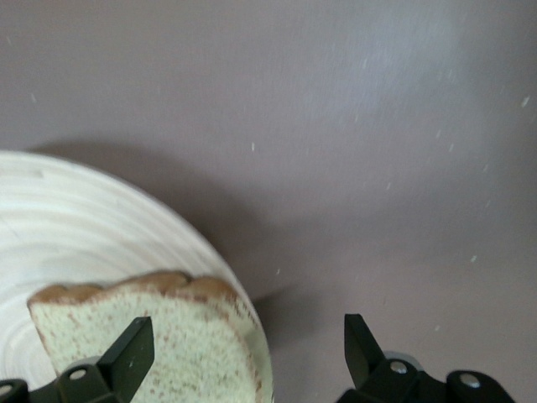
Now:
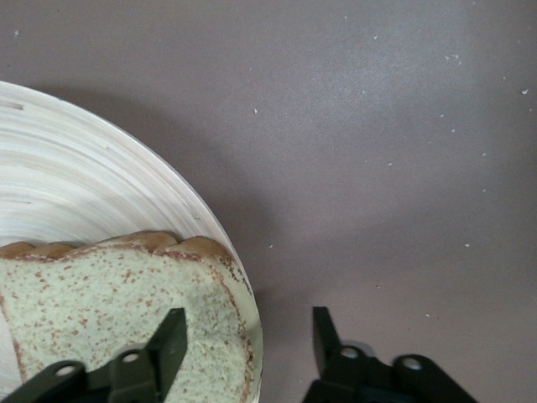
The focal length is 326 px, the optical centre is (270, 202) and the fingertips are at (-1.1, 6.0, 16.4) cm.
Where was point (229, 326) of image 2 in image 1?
[237, 359]
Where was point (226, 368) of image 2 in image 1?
[238, 395]
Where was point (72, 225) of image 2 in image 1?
[96, 267]
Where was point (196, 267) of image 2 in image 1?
[204, 307]
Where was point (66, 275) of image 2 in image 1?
[93, 316]
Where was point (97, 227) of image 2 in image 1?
[117, 268]
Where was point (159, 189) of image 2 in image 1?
[166, 235]
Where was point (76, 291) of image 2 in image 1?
[103, 329]
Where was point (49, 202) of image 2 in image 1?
[74, 250]
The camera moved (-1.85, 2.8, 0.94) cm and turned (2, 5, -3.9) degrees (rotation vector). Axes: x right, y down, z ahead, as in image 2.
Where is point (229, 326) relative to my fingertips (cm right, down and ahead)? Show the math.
Same point in image 1: (237, 359)
Lens distortion: small
Without the rotation = (237, 359) rotated by (-2, -5, 3.9) degrees = (196, 372)
Parallax in y = 372 − 326 = 46 px
Pixels from centre = 372 − 202 = 170 px
Depth = (focal length × move down − pixels from centre × move ahead) / parallax = (326 × 2.8 − 170 × 0.94) / 46 = (912.8 − 159.8) / 46 = 753 / 46 = 16.4 cm
Right of the camera = (x − centre x) × depth / focal length = (229 − 270) × 16.4 / 326 = -2.1 cm
Down from the camera = (y − centre y) × depth / focal length = (326 − 202) × 16.4 / 326 = 6.2 cm
From the fingertips = (right, down, depth) − fingertips = (-2.1, 6.2, 16.4) − (-1.1, 6.0, 16.4) = (-1.0, 0.2, 0.0) cm
Between the fingers? yes
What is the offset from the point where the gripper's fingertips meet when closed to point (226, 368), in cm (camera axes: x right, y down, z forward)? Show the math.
Same point in image 1: (238, 395)
Lens distortion: small
Without the rotation = (238, 395) rotated by (-2, -5, 3.9) degrees = (194, 410)
Parallax in y = 410 − 368 = 42 px
Pixels from centre = 410 − 202 = 208 px
Depth = (focal length × move down − pixels from centre × move ahead) / parallax = (326 × 2.8 − 208 × 0.94) / 42 = (912.8 − 195.52) / 42 = 717.28 / 42 = 17.1 cm
Right of the camera = (x − centre x) × depth / focal length = (226 − 270) × 17.1 / 326 = -2.3 cm
Down from the camera = (y − centre y) × depth / focal length = (368 − 202) × 17.1 / 326 = 8.7 cm
From the fingertips = (right, down, depth) − fingertips = (-2.3, 8.7, 17.1) − (-1.1, 6.0, 16.4) = (-1.2, 2.7, 0.7) cm
Between the fingers? no
